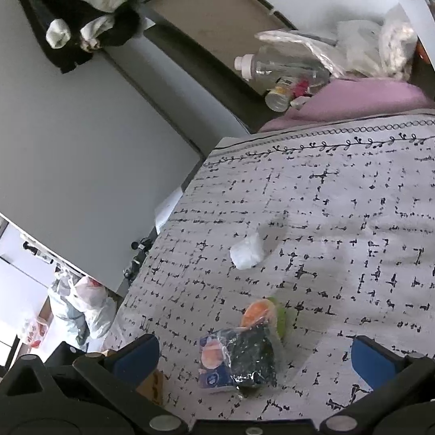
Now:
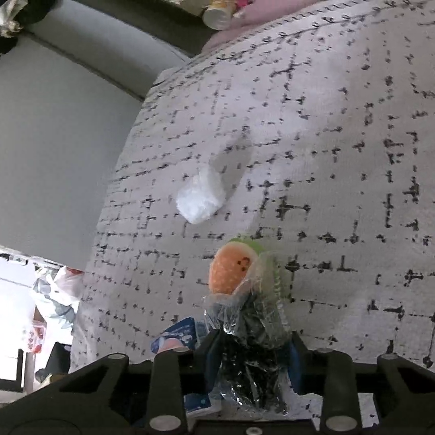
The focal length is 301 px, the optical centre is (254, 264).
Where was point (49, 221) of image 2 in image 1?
[85, 231]
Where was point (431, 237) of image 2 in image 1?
[380, 301]
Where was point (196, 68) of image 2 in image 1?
[256, 150]
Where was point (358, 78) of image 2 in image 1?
[365, 195]
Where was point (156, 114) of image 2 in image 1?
[217, 177]
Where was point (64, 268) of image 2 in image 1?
[86, 277]
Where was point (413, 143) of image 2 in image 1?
[385, 246]
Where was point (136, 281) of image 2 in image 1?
[183, 300]
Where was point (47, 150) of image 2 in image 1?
[98, 166]
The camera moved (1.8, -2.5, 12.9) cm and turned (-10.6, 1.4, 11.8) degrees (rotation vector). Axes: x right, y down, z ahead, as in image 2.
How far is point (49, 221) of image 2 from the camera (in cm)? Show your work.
In image 1: (85, 231)
Lens distortion: too large to triangulate
Depth: about 107.6 cm
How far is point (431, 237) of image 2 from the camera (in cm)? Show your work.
In image 1: (380, 301)
Lens distortion: too large to triangulate
Depth: about 13.9 cm
